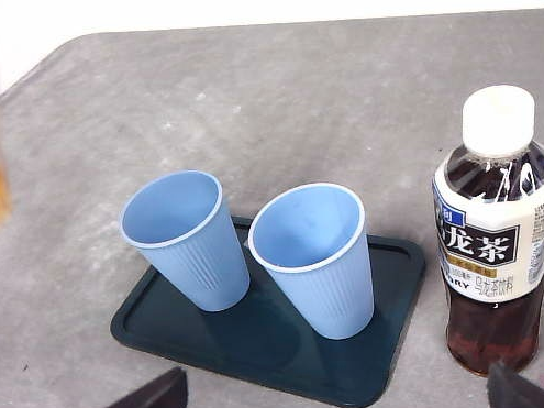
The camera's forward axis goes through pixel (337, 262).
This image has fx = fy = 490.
Operator: Please provide the x, y, z coordinates, in meters, of the bottle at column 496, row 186 in a frame centered at the closed fingertips of the gripper and aligned with the camera (x right, y down, z forward).
Robot: 0.073, -0.065, 0.107
Operator: Write the position of the blue cup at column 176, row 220 relative to the camera as x, y, z, in meters, using the axes x right, y down, z forward.
Robot: -0.137, -0.036, 0.422
